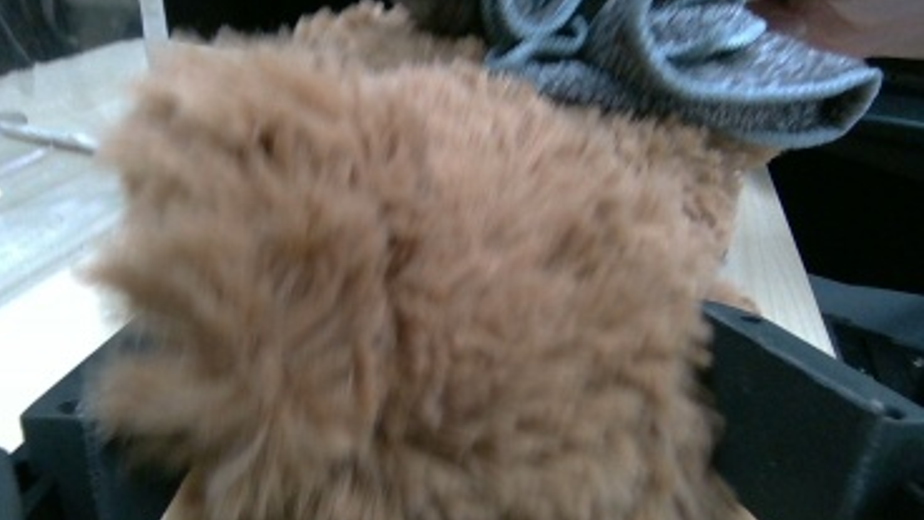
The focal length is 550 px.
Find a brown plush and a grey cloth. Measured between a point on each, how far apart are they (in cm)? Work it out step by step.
Brown plush: at (408, 265), depth ≈ 7.3 cm
Grey cloth: at (659, 61), depth ≈ 11.3 cm
Offset across the image ≈ 7.0 cm
Depth offset = 11.3 − 7.3 = 4.0 cm
Distance = √(offset across the image² + depth offset²) = √(7.0² + 4.0²) = 8.1 cm
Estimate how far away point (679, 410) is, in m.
0.08
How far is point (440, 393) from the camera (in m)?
0.07
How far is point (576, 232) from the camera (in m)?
0.08
